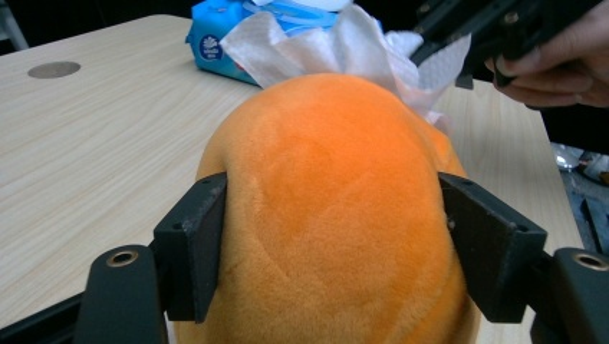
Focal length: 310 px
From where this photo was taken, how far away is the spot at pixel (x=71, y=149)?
9.6 in
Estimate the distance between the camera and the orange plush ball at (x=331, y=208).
3.1 in
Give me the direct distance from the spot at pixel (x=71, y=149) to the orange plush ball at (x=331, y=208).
10.0 in
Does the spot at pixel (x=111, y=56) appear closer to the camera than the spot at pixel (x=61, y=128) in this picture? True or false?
false
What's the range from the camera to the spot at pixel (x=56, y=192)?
8.3 in
